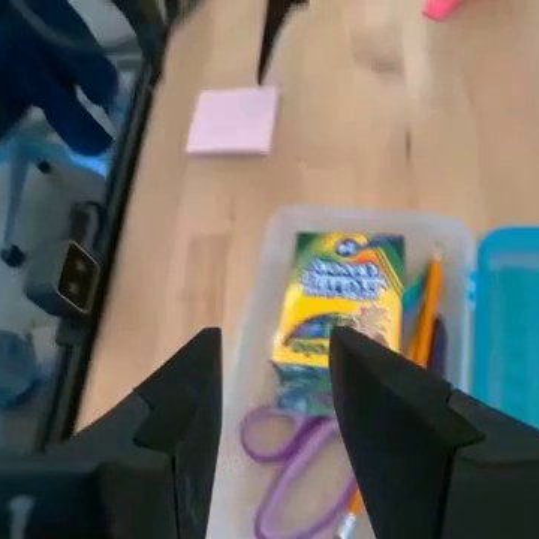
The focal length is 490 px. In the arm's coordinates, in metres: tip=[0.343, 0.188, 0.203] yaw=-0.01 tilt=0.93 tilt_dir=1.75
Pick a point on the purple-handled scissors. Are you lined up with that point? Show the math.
Purple-handled scissors: at (289, 451)
Spot straight below the gripper: (335, 480)
Offset right in the picture ≈ -0.025 m
Offset up in the picture ≈ 0.016 m
Picture right, in the arm's axes = (cos(yaw), sin(yaw)) = (cos(-0.01), sin(-0.01)) = (1.000, -0.010)
Picture up, in the arm's axes = (-sin(yaw), cos(yaw)) = (0.010, 1.000)
Move = offset right × picture right + offset up × picture up = -0.025 × (1.000, -0.010) + 0.016 × (0.010, 1.000) = (-0.025, 0.016) m
Target = tip + move = (0.343, 0.188) + (-0.025, 0.016) = (0.318, 0.204) m
Length of the move = √((-0.025)² + 0.016²) = 0.030 m
Lined up (within 0.02 m)? 0.030 ≥ 0.02, so no
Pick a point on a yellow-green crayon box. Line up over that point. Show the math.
Yellow-green crayon box: at (342, 301)
Spot straight below the gripper: (335, 480)
Offset right in the picture ≈ 0.015 m
Offset up in the picture ≈ 0.095 m
Picture right, in the arm's axes = (cos(yaw), sin(yaw)) = (cos(-0.01), sin(-0.01)) = (1.000, -0.010)
Picture up, in the arm's axes = (-sin(yaw), cos(yaw)) = (0.010, 1.000)
Move = offset right × picture right + offset up × picture up = 0.015 × (1.000, -0.010) + 0.095 × (0.010, 1.000) = (0.016, 0.095) m
Target = tip + move = (0.343, 0.188) + (0.016, 0.095) = (0.359, 0.283) m
Length of the move = √(0.016² + 0.095²) = 0.096 m
Lined up before the move (within 0.02 m)? 0.096 ≥ 0.02, so no
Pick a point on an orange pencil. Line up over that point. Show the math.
Orange pencil: at (428, 304)
Spot straight below the gripper: (335, 480)
Offset right in the picture ≈ 0.069 m
Offset up in the picture ≈ 0.099 m
Picture right, in the arm's axes = (cos(yaw), sin(yaw)) = (cos(-0.01), sin(-0.01)) = (1.000, -0.010)
Picture up, in the arm's axes = (-sin(yaw), cos(yaw)) = (0.010, 1.000)
Move = offset right × picture right + offset up × picture up = 0.069 × (1.000, -0.010) + 0.099 × (0.010, 1.000) = (0.070, 0.098) m
Target = tip + move = (0.343, 0.188) + (0.070, 0.098) = (0.413, 0.286) m
Length of the move = √(0.070² + 0.098²) = 0.120 m
Lined up before the move (within 0.02 m)? 0.120 ≥ 0.02, so no
